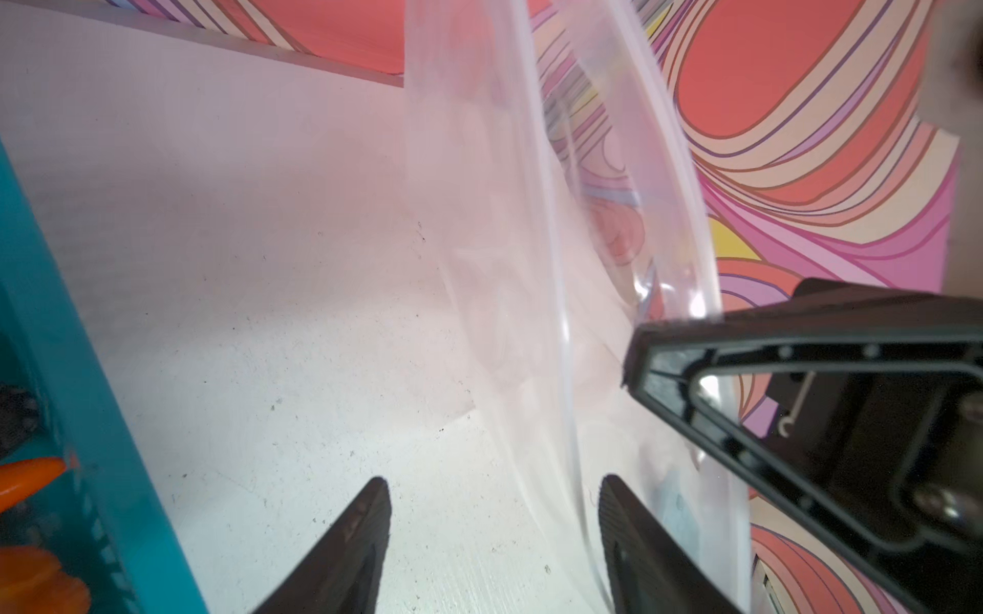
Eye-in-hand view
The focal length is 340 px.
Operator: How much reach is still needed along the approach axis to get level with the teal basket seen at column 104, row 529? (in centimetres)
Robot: I'd say 1.1 cm.
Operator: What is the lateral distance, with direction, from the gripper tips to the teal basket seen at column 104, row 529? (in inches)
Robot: Approximately 5.2 in left.
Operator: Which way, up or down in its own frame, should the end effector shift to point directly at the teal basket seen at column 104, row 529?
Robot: Go down.
